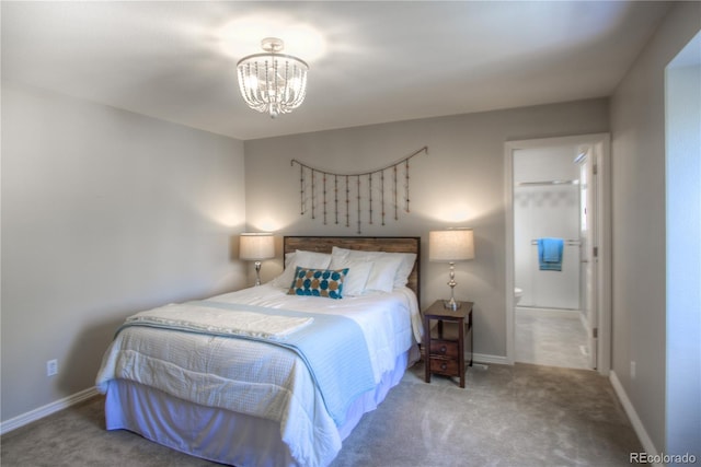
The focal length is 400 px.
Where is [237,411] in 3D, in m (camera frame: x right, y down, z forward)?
(-0.60, 0.95, 2.12)

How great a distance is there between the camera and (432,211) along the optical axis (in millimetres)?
3949

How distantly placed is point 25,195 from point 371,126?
9.83ft

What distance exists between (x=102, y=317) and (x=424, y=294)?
9.39ft

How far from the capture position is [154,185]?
371 centimetres

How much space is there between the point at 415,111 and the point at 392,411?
258cm

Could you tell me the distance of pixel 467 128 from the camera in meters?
3.79

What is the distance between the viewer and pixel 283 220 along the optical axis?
4684 millimetres

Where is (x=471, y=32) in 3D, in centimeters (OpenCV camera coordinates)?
(66, -110, 218)

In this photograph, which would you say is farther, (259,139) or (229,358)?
(259,139)

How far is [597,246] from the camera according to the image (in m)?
3.43

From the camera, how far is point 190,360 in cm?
226

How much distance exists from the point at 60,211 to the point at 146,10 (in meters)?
1.85

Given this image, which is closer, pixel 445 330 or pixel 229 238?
pixel 445 330

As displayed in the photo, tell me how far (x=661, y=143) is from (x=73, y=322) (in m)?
4.03

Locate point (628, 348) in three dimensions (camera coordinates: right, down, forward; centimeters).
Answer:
(192, 79, 275)

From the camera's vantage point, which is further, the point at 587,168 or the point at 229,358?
the point at 587,168

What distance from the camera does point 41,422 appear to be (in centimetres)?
278

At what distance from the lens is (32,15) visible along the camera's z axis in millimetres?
1954

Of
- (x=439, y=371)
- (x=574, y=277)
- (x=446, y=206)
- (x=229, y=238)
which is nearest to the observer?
(x=439, y=371)

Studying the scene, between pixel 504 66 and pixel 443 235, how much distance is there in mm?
1422

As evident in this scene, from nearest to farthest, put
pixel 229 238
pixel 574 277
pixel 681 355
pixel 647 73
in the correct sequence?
pixel 681 355
pixel 647 73
pixel 229 238
pixel 574 277

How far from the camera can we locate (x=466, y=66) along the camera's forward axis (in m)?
2.65
